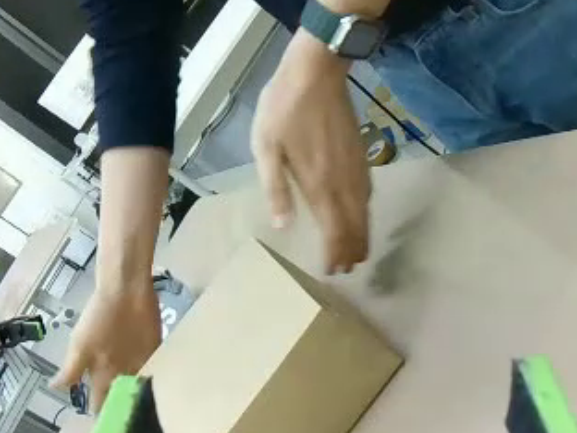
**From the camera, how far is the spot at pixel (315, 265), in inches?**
27.4 in

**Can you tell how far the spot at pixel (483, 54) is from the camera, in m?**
0.602 m

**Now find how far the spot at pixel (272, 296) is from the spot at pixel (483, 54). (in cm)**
30.3 cm

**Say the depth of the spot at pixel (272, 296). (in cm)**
52.5 cm

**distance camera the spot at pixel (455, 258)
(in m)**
0.514 m

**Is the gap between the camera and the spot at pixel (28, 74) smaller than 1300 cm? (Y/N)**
Y

